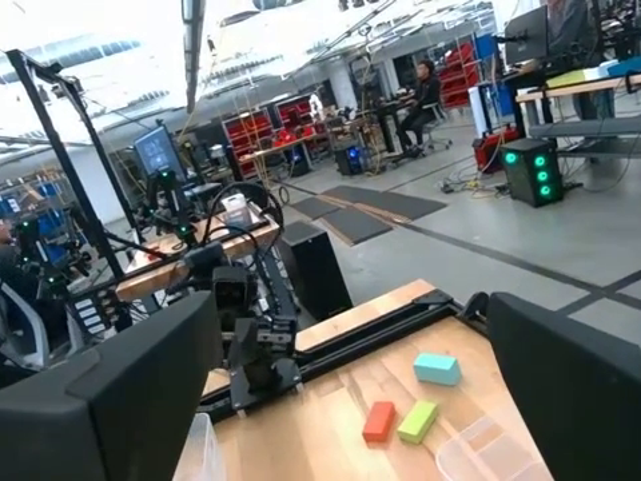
Input: Need to know if the point at (78, 266) is further from the camera than the point at (574, 360). (yes/no)
Output: yes
Input: Would you say the point at (322, 241) lies more than 5.8 metres from where the camera is? (yes/no)
Output: no
Input: depth of the point at (227, 385)
Output: approximately 0.79 metres
Input: Find the distance between the point at (301, 210) and the camera.
Output: approximately 5.65 metres
Input: Checking: how far is the point at (72, 369) from my camera right now?
Output: approximately 0.06 metres
